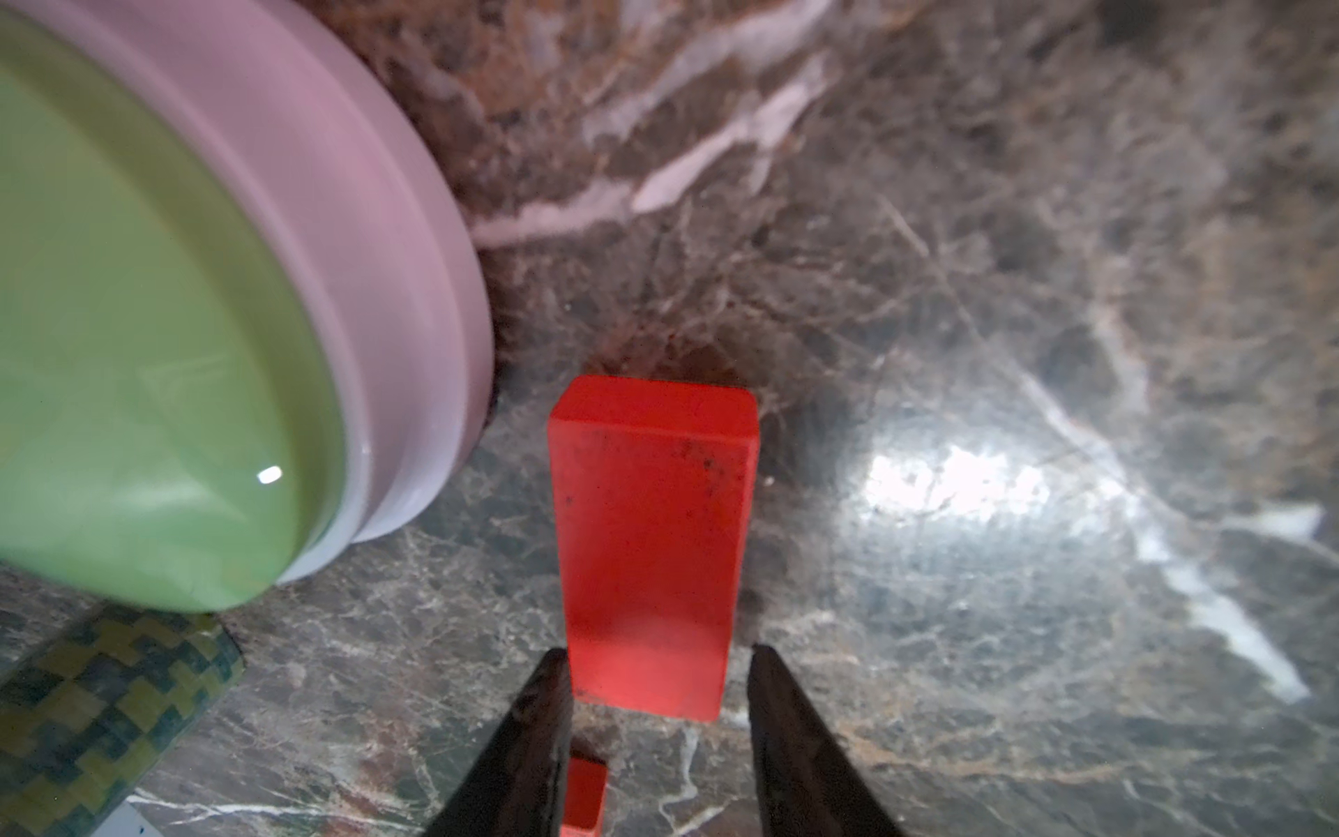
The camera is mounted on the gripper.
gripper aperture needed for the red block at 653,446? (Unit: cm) about 2.8cm
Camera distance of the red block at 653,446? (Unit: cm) about 6.4cm
